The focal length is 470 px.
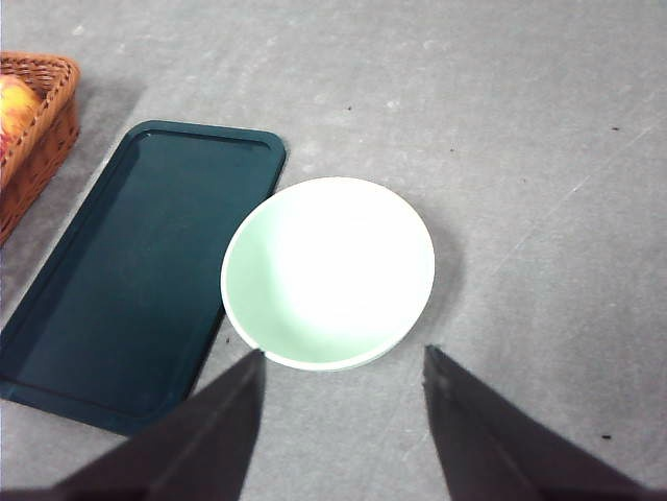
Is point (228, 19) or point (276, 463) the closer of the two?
point (276, 463)

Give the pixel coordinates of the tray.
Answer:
(134, 271)

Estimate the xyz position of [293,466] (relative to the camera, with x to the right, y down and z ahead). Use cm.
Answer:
(-3.0, 13.3, 29.0)

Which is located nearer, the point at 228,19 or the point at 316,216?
the point at 316,216

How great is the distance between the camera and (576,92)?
0.411m

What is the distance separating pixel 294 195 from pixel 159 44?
0.318 m

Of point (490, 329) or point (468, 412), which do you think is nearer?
point (468, 412)

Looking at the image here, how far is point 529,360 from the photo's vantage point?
303 millimetres

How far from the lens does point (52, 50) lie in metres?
0.553

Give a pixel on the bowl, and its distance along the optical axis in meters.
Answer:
(328, 271), 0.358 meters

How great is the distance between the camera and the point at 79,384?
331 millimetres

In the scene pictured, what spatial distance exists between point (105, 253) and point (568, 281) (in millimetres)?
354

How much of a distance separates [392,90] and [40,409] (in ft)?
1.259

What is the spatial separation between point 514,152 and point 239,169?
0.233 m

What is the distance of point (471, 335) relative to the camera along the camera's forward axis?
12.44 inches

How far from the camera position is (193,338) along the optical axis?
0.337 m

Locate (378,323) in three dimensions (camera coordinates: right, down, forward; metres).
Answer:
(0.025, 0.051, 0.328)

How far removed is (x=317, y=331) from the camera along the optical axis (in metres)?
0.334

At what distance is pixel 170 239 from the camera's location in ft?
1.261
